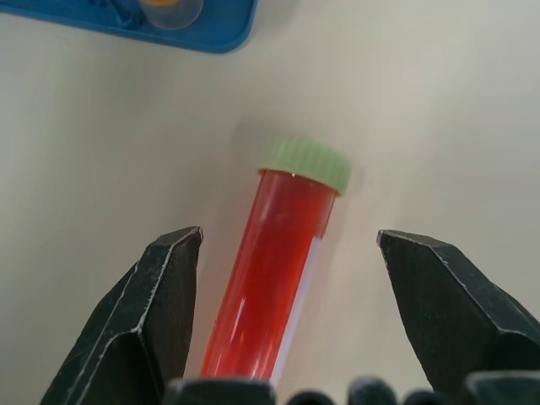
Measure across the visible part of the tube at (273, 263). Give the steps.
Real size ≈ 2.7 cm
Edge pixels: (238, 251), (305, 275)
Size in pixels = √((305 − 238)² + (275 − 251)²) = 71 px
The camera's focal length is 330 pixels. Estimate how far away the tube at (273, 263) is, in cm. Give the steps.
Depth = focal length × real size / size in pixels = 330 × 2.7 / 71 = 12.5 cm
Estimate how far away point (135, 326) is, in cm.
5.9
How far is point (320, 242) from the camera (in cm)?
12.9
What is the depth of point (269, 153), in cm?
13.2
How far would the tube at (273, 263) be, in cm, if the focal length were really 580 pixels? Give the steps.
Depth = focal length × real size / size in pixels = 580 × 2.7 / 71 = 22.1 cm
